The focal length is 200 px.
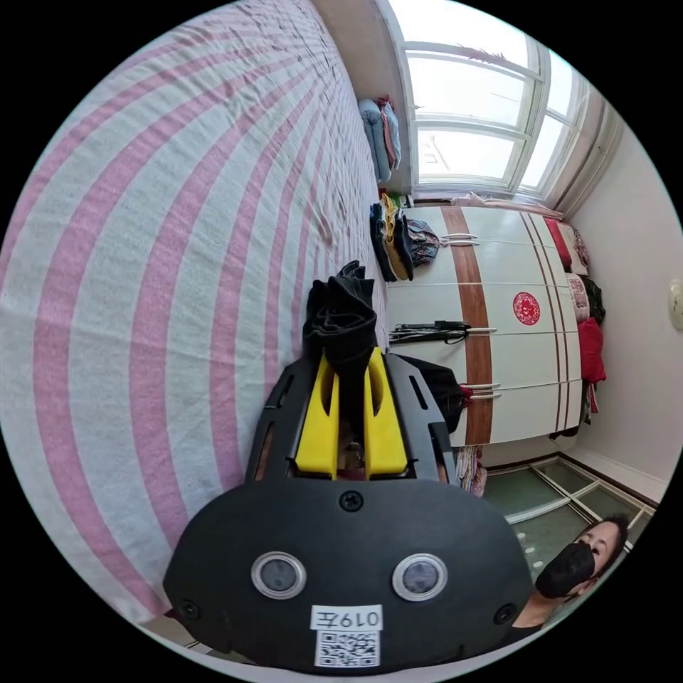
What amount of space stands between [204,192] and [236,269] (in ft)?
0.15

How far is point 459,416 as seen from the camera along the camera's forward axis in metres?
1.47

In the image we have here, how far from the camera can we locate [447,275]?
5.559 feet

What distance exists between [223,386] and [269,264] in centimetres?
8.6

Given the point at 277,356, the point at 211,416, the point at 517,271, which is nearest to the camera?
the point at 211,416

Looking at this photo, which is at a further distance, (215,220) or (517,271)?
(517,271)

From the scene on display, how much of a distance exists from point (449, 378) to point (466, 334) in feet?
1.44

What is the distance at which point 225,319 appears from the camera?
0.292ft

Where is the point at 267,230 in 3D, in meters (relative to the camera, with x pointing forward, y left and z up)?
(0.123, 0.055, 0.082)

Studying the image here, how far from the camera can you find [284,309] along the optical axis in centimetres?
14.4

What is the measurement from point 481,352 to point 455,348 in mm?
247

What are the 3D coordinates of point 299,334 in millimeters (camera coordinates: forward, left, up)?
(164, 38, 9)

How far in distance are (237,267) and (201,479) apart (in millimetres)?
108

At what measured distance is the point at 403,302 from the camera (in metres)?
1.78

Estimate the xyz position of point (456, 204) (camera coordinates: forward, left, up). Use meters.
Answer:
(1.818, -1.336, 1.676)

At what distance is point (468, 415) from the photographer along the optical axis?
1498mm

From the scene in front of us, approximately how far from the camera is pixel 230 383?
0.09 metres

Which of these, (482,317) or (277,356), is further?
(482,317)

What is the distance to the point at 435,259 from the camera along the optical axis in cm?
174.7

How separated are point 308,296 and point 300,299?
0.01 metres

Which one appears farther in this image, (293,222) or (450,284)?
(450,284)

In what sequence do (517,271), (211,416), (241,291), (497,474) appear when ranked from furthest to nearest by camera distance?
1. (497,474)
2. (517,271)
3. (241,291)
4. (211,416)

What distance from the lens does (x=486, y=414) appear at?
144.8cm
